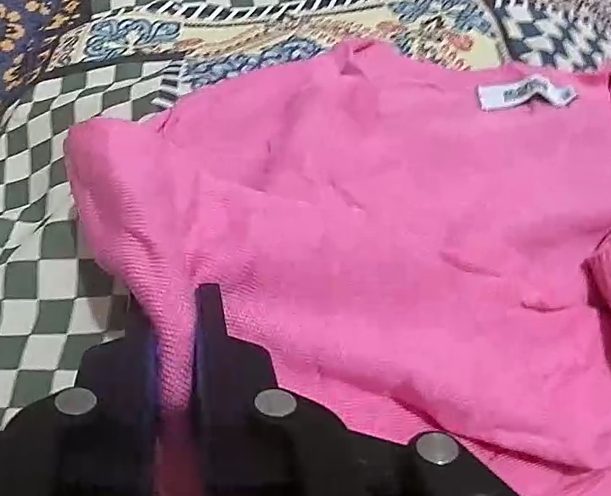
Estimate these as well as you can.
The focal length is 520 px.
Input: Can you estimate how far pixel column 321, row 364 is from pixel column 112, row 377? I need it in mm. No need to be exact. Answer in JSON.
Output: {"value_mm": 58}
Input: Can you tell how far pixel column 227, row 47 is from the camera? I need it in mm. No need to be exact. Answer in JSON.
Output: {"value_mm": 245}
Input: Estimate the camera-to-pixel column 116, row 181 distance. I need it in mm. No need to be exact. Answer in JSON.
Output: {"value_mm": 124}
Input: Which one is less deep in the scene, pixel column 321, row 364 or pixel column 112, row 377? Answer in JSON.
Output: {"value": "pixel column 112, row 377"}
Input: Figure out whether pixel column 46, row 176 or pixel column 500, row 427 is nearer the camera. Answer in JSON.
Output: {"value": "pixel column 500, row 427"}
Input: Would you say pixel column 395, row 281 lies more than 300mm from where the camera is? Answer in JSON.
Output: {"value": false}
